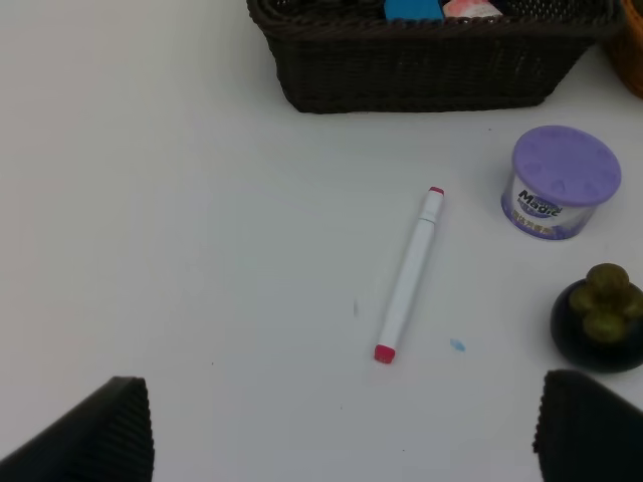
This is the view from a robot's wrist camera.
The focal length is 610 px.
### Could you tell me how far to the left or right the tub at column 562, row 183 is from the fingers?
Right by 16.8 cm

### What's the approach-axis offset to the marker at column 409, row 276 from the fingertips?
~29.1 cm

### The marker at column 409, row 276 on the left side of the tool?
No

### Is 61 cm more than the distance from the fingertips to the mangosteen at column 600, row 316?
Yes

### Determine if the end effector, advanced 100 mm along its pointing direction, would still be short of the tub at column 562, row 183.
Yes

